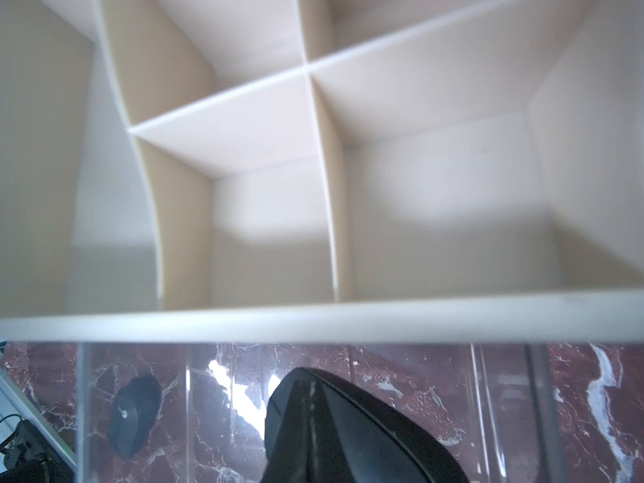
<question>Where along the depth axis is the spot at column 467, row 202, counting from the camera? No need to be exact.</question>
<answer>~8 cm.</answer>
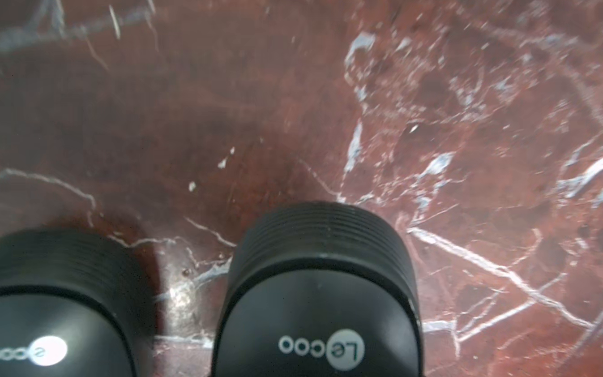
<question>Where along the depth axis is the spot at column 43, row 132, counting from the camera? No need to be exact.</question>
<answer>~12 cm.</answer>
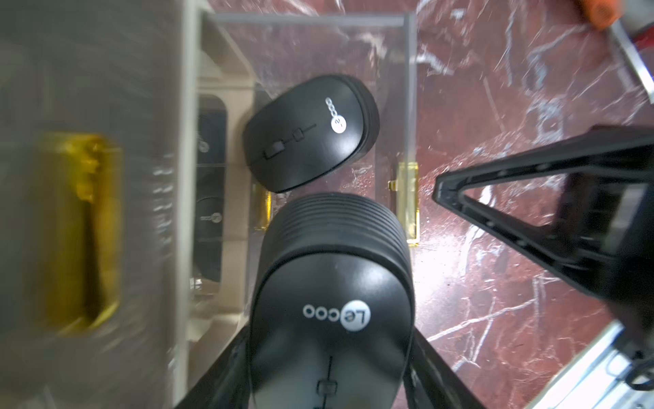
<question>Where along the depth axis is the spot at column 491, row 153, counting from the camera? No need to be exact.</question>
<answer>~25 cm.</answer>
